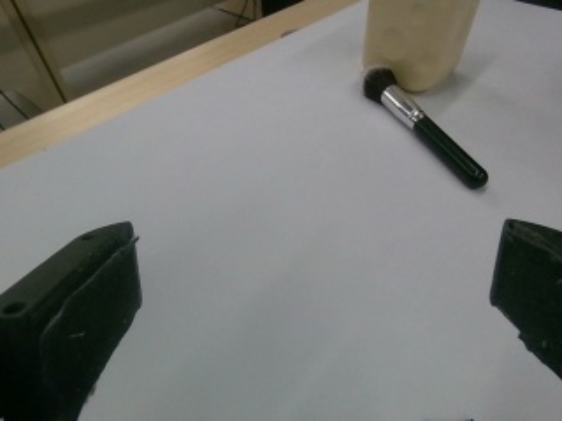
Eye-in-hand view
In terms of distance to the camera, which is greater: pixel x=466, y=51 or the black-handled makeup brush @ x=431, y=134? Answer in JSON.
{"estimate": "pixel x=466, y=51"}

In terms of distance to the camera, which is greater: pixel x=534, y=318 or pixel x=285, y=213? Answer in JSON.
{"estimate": "pixel x=285, y=213"}

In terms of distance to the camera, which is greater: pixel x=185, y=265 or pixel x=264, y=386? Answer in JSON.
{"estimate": "pixel x=185, y=265"}

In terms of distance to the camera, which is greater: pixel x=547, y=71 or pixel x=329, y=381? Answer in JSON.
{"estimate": "pixel x=547, y=71"}

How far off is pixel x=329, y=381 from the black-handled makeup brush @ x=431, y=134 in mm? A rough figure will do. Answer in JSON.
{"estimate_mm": 217}

